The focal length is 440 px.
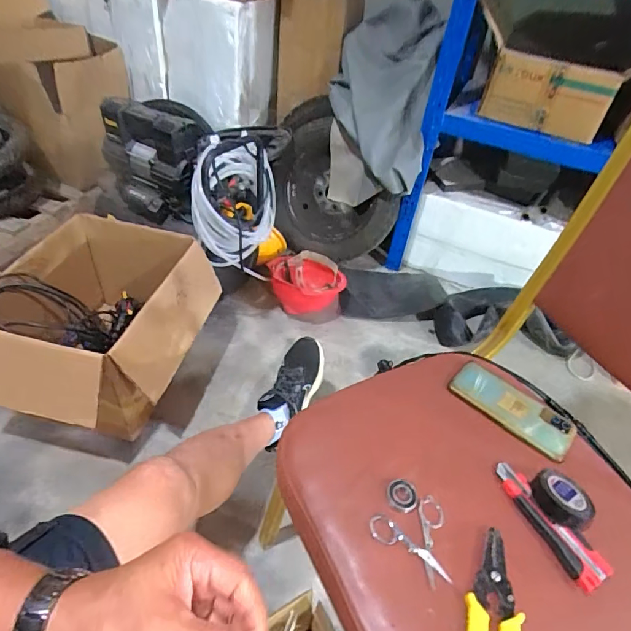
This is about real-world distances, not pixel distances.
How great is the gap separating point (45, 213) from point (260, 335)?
784 millimetres

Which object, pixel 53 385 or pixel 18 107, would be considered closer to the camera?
pixel 53 385

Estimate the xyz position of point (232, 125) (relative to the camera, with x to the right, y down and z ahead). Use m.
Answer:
(-0.275, -0.634, 1.484)

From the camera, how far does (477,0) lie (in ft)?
3.564

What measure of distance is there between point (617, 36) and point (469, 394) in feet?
3.927

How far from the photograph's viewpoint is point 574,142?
113.2 cm

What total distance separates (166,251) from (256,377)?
385 millimetres

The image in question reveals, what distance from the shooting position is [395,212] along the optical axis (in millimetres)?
1413

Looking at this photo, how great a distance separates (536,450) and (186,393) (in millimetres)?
788

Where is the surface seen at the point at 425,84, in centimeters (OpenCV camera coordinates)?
(29.8, -62.8, 121.0)

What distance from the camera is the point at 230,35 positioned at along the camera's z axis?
126.4 cm

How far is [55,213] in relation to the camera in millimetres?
1372

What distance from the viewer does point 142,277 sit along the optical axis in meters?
1.135

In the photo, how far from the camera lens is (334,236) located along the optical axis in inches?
60.28

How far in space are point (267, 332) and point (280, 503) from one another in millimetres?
543

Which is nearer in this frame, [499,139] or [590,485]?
[590,485]

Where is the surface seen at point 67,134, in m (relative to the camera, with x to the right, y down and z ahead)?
(-0.779, -0.570, 1.399)

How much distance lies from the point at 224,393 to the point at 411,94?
3.152 ft

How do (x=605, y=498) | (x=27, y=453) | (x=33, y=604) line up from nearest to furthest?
(x=33, y=604) → (x=605, y=498) → (x=27, y=453)

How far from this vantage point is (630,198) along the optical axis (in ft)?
1.949

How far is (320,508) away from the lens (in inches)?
19.07

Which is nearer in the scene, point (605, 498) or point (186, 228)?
point (605, 498)

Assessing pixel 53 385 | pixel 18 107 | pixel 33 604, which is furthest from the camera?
pixel 18 107
